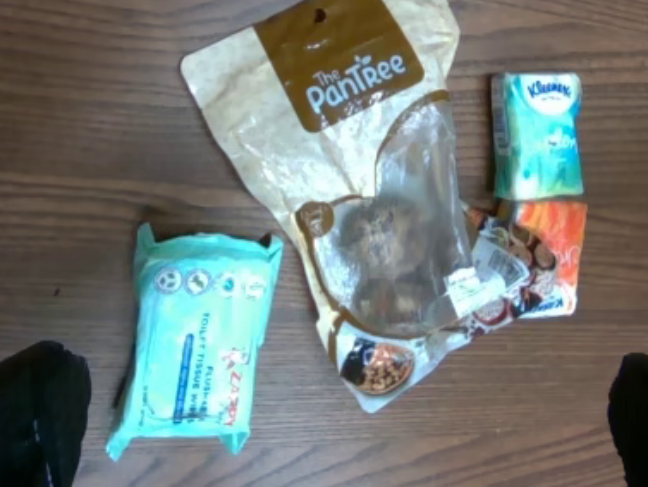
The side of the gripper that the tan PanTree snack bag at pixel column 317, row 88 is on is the left.
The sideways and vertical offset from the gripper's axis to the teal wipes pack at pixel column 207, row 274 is 0.072 meters left and 0.102 meters down.
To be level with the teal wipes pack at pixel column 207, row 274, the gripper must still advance 0.170 meters.
